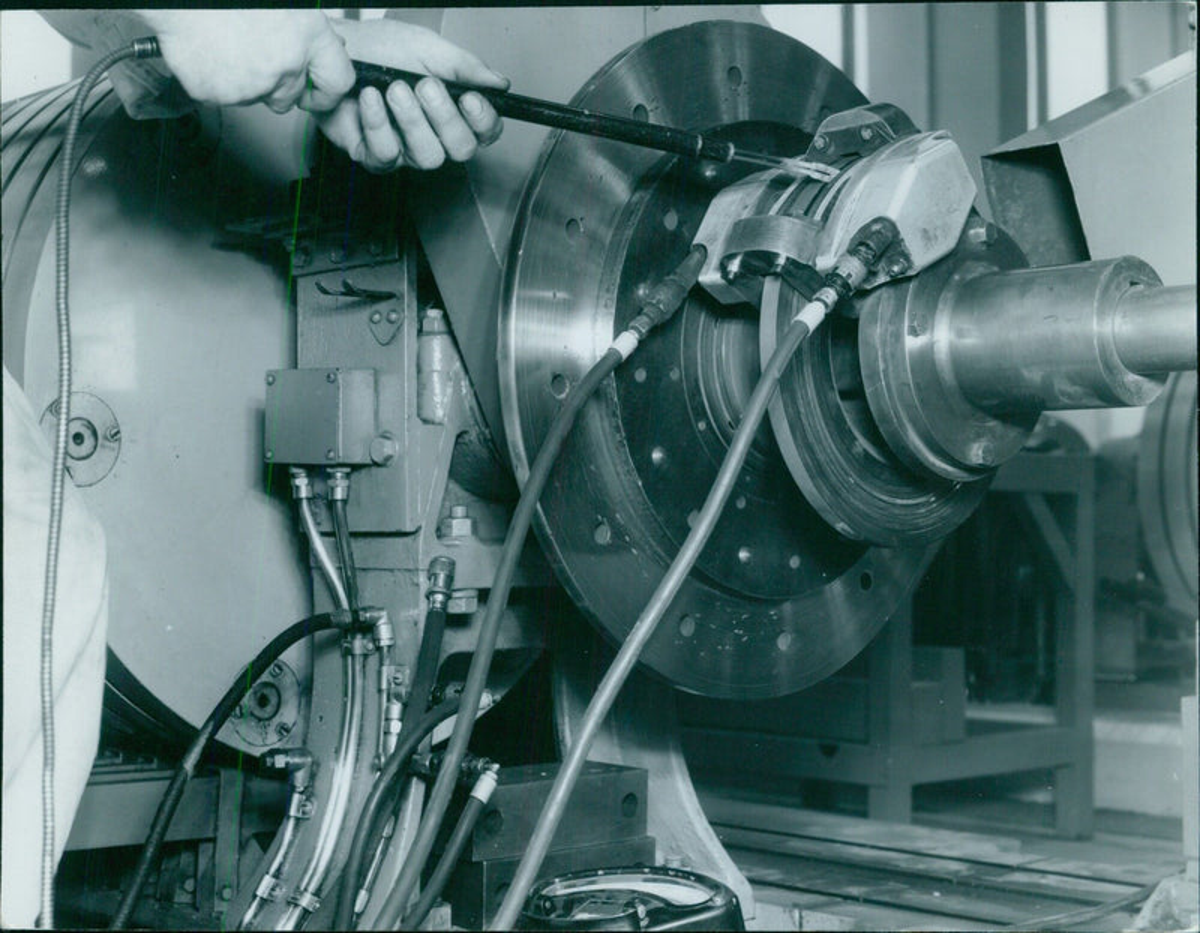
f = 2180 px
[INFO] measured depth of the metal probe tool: 1.50 metres.
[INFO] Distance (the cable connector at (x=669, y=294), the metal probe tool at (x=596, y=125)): 0.13 metres.
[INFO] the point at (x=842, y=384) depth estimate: 1.56 metres.
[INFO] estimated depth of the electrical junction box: 1.64 metres.
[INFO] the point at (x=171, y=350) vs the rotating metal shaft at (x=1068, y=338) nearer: The rotating metal shaft at (x=1068, y=338).
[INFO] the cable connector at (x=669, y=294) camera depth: 1.54 metres.
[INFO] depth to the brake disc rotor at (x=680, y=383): 1.61 metres.
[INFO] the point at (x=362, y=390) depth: 1.63 metres.
